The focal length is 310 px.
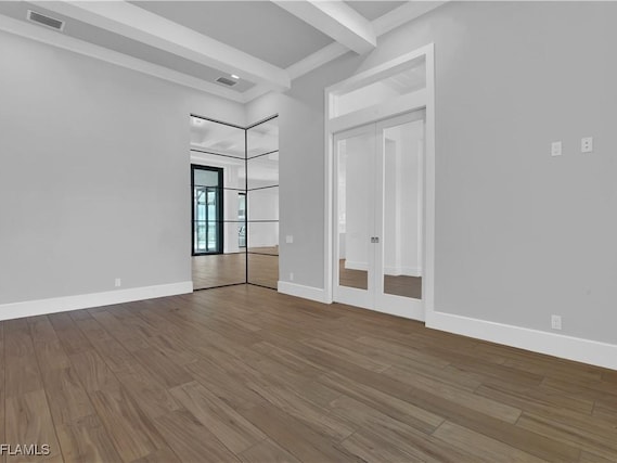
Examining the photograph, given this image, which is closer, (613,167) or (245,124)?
(613,167)

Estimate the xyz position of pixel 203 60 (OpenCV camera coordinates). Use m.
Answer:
(-1.40, -2.29, 4.22)

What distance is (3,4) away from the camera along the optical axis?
11.8 ft

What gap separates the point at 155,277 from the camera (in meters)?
4.98

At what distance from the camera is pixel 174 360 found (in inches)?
104

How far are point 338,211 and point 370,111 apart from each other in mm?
1407

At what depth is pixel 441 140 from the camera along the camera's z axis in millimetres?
3241

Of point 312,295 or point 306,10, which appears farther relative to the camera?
point 312,295

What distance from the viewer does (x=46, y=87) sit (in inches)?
162

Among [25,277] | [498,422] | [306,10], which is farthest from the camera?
[25,277]

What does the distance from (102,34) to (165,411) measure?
4.60m

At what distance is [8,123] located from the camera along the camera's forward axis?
12.7 ft

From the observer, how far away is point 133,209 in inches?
189

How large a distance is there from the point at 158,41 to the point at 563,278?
489cm

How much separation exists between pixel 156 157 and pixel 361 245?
3470mm

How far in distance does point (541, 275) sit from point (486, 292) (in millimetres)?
486

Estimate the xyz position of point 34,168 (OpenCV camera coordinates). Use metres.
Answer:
(-3.40, -0.78, 4.03)

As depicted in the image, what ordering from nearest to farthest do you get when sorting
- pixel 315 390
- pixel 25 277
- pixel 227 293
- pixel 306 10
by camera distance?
pixel 315 390 → pixel 306 10 → pixel 25 277 → pixel 227 293

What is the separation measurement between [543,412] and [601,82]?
97.3 inches

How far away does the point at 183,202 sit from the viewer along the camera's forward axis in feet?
17.3

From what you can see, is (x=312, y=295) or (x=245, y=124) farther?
(x=245, y=124)

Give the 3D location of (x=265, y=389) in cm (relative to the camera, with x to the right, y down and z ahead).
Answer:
(-29, 107, 213)

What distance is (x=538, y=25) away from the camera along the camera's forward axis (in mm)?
2620
